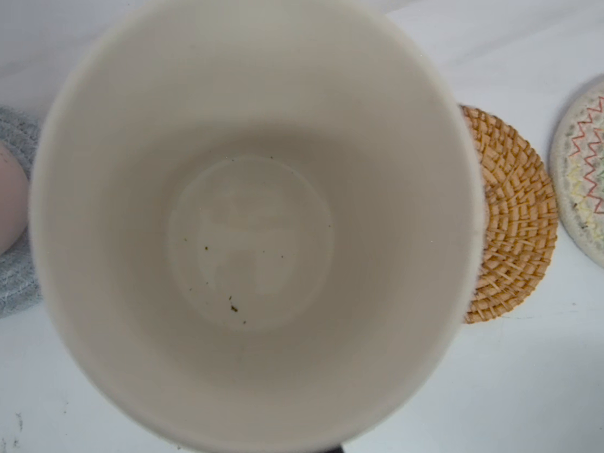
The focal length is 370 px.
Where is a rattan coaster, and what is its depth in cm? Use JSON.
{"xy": [519, 190], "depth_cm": 19.1}
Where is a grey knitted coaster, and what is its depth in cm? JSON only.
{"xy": [8, 291], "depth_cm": 18.4}
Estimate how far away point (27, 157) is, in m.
0.192
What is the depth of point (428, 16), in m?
0.205
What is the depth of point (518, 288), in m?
0.186
